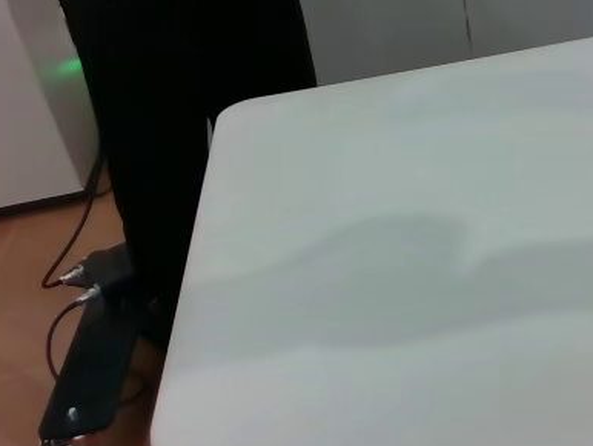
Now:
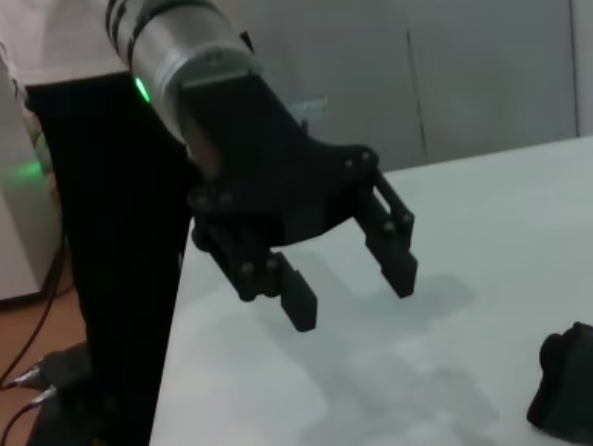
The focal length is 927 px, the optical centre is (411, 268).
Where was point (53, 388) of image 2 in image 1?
[97, 286]
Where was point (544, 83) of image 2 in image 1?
out of view
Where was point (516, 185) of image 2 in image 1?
[558, 79]
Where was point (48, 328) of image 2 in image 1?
[89, 227]
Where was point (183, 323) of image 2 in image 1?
[203, 224]
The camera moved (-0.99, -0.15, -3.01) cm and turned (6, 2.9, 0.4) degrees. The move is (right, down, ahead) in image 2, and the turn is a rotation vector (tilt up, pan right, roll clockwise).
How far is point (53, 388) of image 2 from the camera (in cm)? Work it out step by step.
In image 1: (97, 286)
Lens distortion: small
Corrected for the turn = (97, 286) rotated by (-6, -2.9, -0.4) degrees = (41, 387)
Shift in x = 41 − 53 = -12 px
Pixels from centre = 41 − 411 = -370 px
Depth = (focal length × move right − pixels from centre × move ahead) ÷ shift = (927 × (-0.99) − (-370) × (-3.01)) ÷ (-12) = (-917.73 − 1113.7) ÷ (-12) = -2031.43 ÷ (-12) = 169.3 cm
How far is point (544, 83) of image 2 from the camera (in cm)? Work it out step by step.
In image 1: out of view, so can't triangulate
Depth ≈ 217.7 cm
